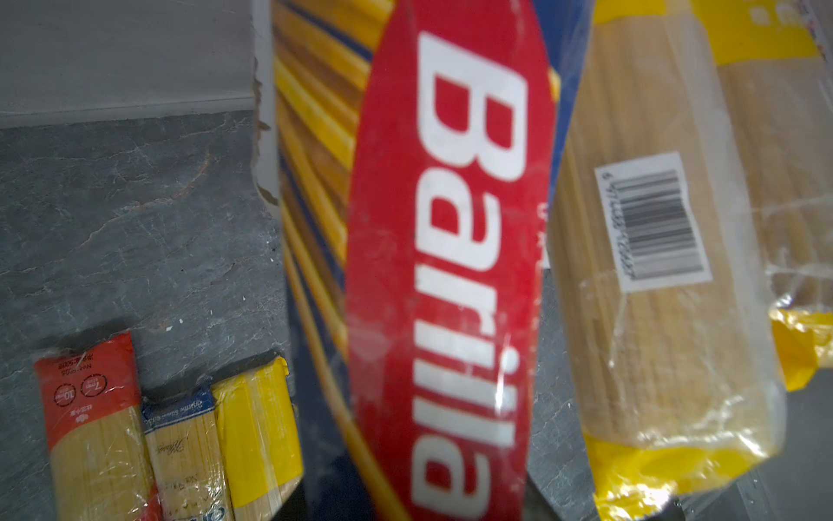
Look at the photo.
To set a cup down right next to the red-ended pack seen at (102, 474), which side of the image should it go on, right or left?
left
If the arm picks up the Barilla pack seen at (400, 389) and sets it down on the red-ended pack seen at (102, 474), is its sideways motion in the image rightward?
no
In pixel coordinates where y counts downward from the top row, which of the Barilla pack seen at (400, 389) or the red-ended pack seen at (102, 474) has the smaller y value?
the Barilla pack
